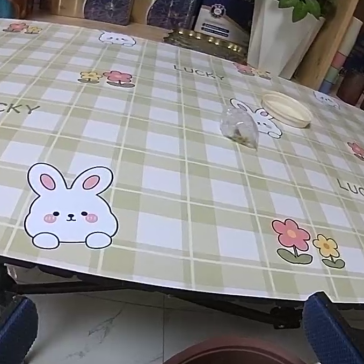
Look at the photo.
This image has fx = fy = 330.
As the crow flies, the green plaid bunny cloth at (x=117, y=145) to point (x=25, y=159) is 9.3 cm.
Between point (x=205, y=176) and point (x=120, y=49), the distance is 34.7 cm.
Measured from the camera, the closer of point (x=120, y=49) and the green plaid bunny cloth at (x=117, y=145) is the green plaid bunny cloth at (x=117, y=145).
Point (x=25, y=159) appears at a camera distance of 27.1 cm.
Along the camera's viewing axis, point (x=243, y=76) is 61.2 cm out.
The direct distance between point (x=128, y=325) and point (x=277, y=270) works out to 52.7 cm.
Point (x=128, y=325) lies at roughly 68.0 cm from the camera.
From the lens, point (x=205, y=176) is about 32.5 cm away.
